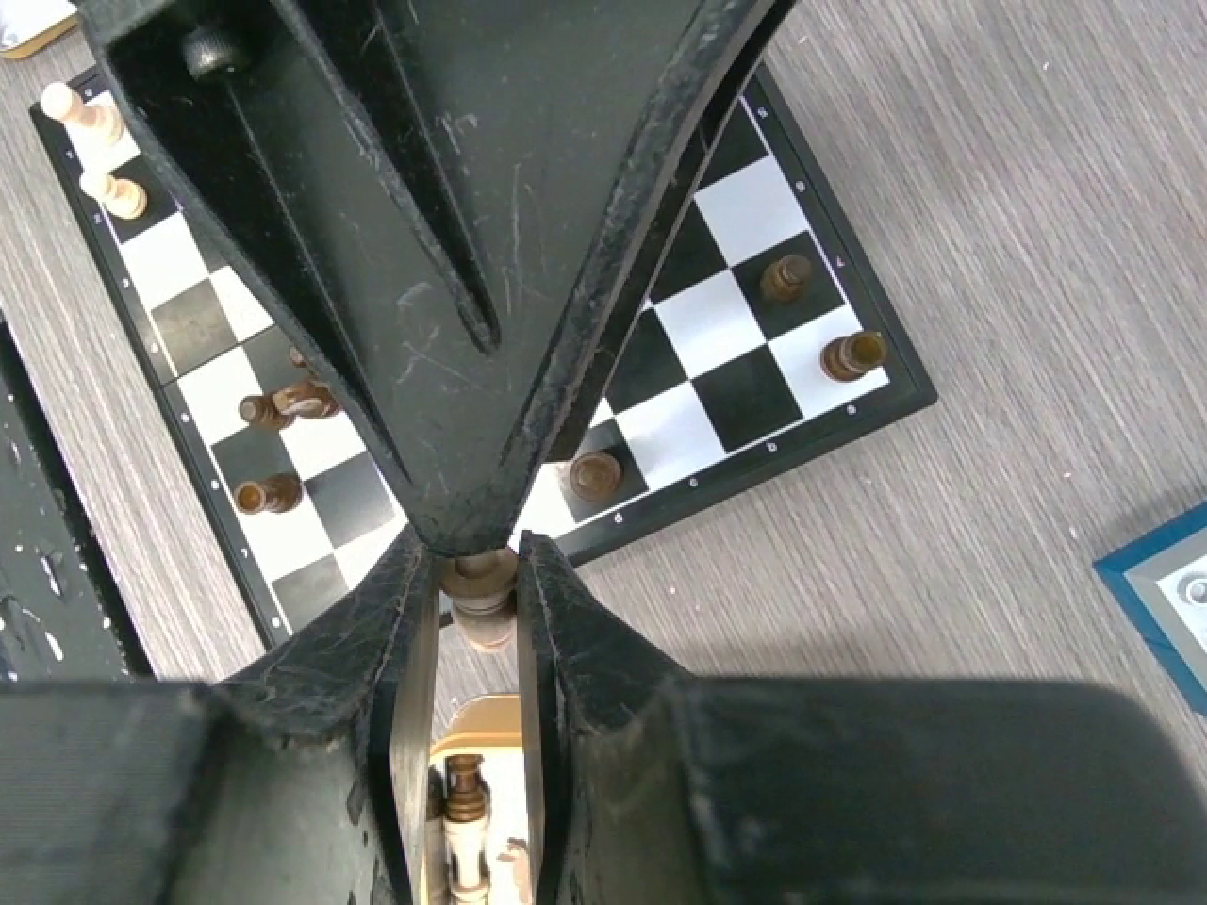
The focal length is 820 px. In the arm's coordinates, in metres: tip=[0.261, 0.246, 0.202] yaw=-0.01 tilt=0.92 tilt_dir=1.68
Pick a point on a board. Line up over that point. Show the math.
Board: pixel (725, 410)
Spot straight below the gripper: (476, 547)
Error right in the image ~ 0.065 m
Error up in the image ~ 0.040 m
Image right, in the arm's axes = (cos(yaw), sin(yaw)) = (cos(-0.01), sin(-0.01)) = (1.000, -0.010)
Image up, in the arm's axes = (-sin(yaw), cos(yaw)) = (0.010, 1.000)
Move = error right * image right + error up * image up = 0.065 * (1.000, -0.010) + 0.040 * (0.010, 1.000) = (0.065, 0.039) m
New position = tip + move = (0.261, 0.246) + (0.065, 0.039) = (0.326, 0.285) m
Length of the move = sqrt(0.065**2 + 0.039**2) = 0.076 m
Already lined up (within 0.02 m)? 0.076 >= 0.02, so no
